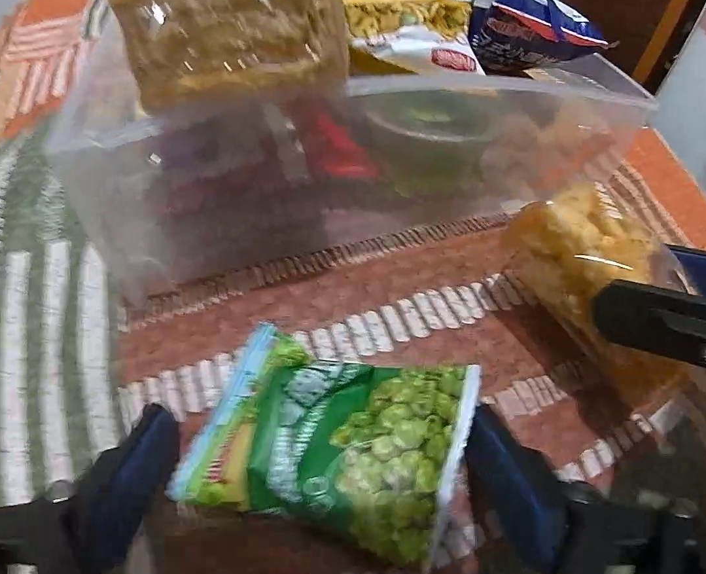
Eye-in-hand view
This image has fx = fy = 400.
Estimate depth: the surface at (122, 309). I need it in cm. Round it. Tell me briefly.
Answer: In camera coordinates, the surface at (122, 309) has a depth of 14 cm.
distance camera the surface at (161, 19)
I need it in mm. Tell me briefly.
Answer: The surface at (161, 19) has a depth from the camera of 71 mm.
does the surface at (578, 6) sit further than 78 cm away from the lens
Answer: Yes.
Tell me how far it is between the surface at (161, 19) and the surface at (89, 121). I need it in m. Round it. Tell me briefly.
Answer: The distance from the surface at (161, 19) to the surface at (89, 121) is 0.04 m.
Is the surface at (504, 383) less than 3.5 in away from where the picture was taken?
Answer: No.
